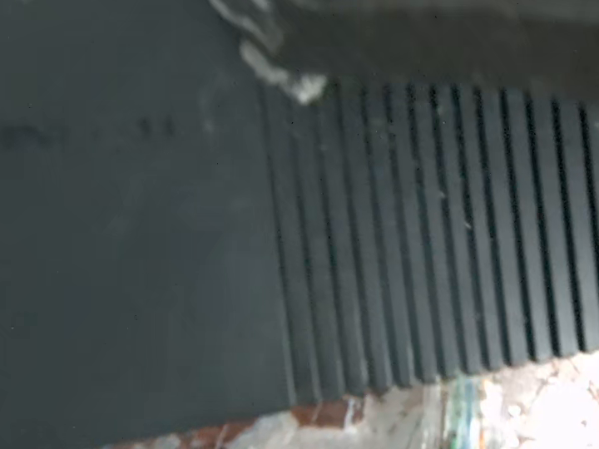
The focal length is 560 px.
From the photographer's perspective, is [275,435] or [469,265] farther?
[275,435]

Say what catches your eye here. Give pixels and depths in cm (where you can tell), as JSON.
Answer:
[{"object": "plug", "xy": [465, 428]}, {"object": "switch", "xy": [54, 160], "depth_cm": 7.3}]

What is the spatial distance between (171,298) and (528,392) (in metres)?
0.06

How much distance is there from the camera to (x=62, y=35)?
7.4 cm

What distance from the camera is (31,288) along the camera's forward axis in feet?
0.24

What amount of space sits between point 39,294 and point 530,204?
0.193 ft

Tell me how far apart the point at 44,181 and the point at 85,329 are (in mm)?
16

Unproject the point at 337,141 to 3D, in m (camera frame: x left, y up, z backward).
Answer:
(-0.005, 0.010, -0.072)

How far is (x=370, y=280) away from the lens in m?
0.07

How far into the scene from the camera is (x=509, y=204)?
7.0 cm

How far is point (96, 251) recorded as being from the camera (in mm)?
73

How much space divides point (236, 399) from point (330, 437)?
0.106ft

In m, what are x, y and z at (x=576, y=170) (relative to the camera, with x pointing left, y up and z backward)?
(-0.038, 0.007, -0.070)

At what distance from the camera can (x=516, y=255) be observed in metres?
0.07

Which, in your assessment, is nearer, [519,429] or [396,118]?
[396,118]

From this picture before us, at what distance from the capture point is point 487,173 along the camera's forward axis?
72 millimetres

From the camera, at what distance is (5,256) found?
7.3 centimetres
